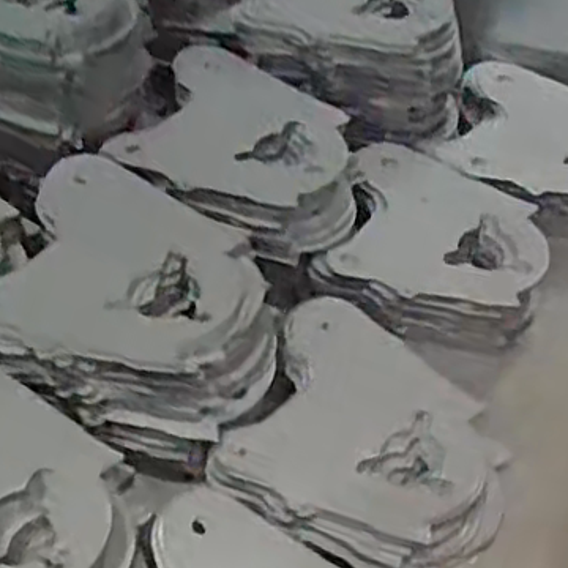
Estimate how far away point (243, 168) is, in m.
0.626
